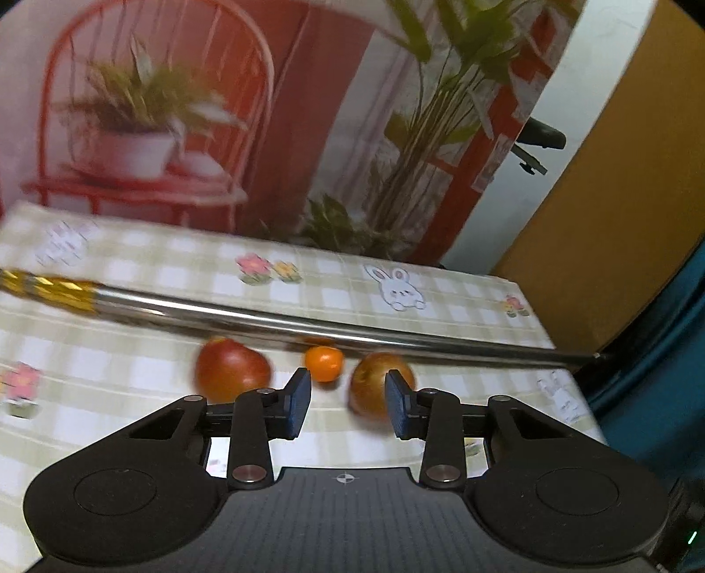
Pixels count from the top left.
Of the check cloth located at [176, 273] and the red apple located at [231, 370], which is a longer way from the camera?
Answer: the check cloth
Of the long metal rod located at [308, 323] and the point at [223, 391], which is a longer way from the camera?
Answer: the long metal rod located at [308, 323]
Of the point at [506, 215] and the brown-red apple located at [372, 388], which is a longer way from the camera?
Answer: the point at [506, 215]
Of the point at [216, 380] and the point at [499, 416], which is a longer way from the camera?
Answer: the point at [216, 380]
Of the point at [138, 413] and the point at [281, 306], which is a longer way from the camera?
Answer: the point at [281, 306]
